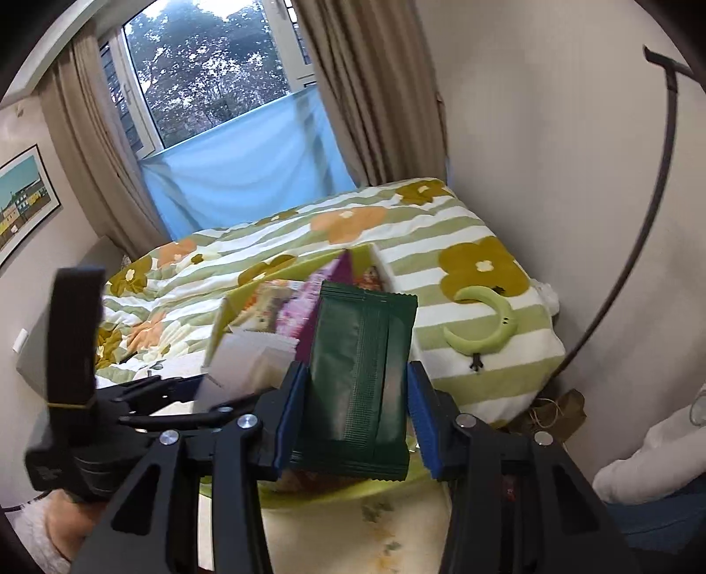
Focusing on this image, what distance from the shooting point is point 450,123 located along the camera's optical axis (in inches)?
41.44

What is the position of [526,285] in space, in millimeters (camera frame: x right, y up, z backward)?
(470, 42, -630)

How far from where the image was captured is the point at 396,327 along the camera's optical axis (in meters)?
0.12

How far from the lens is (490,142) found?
0.81 m

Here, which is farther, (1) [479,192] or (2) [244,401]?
(1) [479,192]

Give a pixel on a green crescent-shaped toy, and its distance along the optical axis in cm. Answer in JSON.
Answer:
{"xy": [507, 329], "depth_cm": 54.5}

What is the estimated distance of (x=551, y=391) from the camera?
0.74m

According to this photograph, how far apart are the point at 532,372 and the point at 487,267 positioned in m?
0.33

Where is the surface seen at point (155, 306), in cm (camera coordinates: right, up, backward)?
(-97.6, -3.0, -106.2)

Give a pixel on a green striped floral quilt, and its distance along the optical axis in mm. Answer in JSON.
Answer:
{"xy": [335, 220], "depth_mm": 1020}

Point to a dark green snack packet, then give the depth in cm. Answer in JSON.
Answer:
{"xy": [359, 379], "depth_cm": 10.9}

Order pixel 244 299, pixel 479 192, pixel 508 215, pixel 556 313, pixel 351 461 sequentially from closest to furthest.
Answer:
pixel 351 461 < pixel 244 299 < pixel 556 313 < pixel 508 215 < pixel 479 192

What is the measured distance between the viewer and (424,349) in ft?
1.97

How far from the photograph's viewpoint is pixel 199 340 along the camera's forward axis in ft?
2.69

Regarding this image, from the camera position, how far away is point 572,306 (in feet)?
2.03

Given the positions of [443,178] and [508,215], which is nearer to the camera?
[508,215]

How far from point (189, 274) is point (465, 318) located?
44.28 inches

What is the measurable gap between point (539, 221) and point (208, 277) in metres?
1.27

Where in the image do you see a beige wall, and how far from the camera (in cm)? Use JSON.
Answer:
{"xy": [551, 154], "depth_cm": 52.5}

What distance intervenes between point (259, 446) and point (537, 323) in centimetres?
67.4

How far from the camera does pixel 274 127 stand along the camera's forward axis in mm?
1247
